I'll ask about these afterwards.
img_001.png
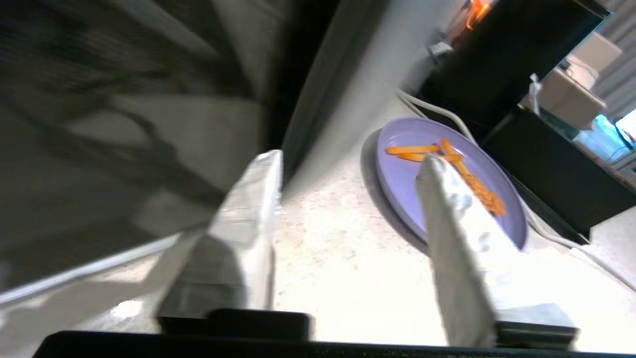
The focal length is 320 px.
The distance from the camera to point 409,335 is 0.234 m.
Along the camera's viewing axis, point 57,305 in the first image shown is 0.175 m out.
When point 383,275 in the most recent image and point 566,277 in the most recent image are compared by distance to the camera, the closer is point 383,275 in the most recent image.
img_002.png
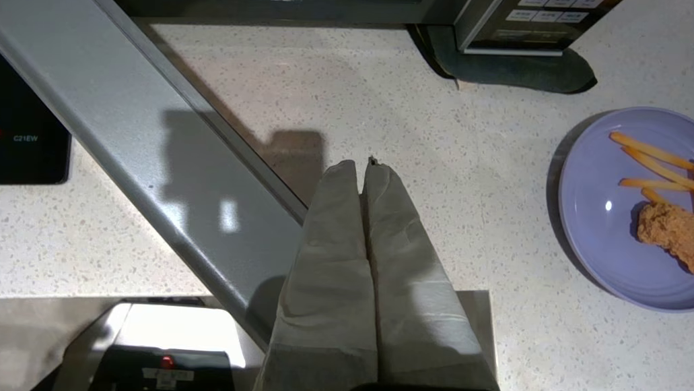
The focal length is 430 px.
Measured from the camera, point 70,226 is 0.365 m away.
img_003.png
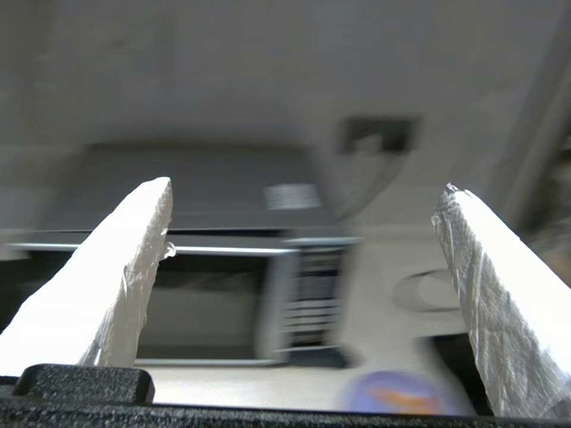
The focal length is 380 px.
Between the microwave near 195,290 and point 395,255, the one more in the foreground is the microwave near 195,290.
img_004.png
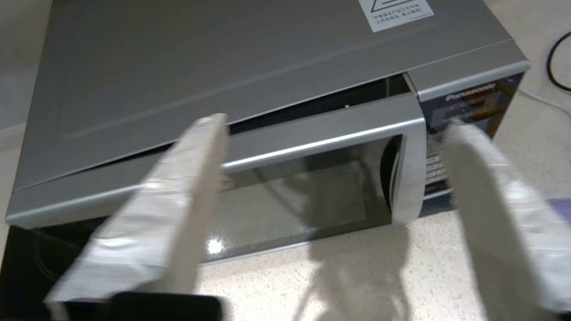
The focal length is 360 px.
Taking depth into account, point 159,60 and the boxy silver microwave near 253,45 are 0.111 m apart.
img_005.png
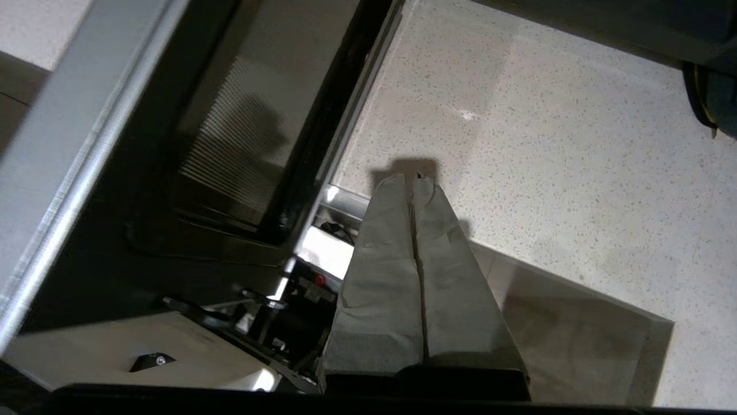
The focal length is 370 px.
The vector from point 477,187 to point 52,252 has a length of 0.335 m.
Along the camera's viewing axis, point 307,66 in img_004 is 0.334 m out.
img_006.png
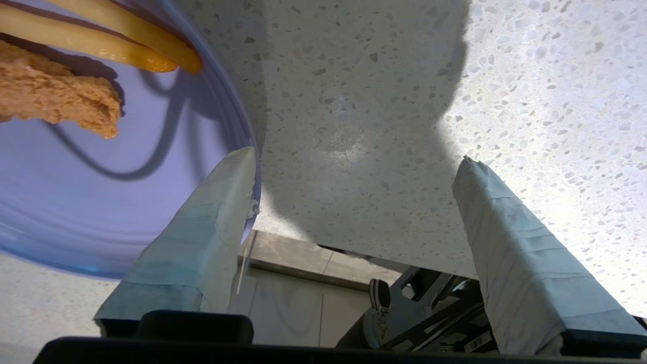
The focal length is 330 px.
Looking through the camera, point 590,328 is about 0.067 m away.
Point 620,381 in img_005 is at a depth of 0.355 m.
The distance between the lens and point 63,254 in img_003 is 0.507 m.
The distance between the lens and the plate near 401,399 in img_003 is 0.656 m.
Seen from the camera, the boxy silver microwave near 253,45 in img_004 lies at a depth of 0.370 m.
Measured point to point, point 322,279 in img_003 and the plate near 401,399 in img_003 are 0.264 m apart.
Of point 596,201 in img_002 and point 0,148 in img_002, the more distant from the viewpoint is point 596,201 in img_002.
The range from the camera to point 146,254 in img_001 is 0.209 m.
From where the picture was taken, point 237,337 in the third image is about 0.639 m away.
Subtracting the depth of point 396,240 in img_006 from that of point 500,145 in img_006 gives -0.050 m.
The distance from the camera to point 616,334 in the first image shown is 0.342 m.
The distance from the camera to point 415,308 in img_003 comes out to 0.829 m.
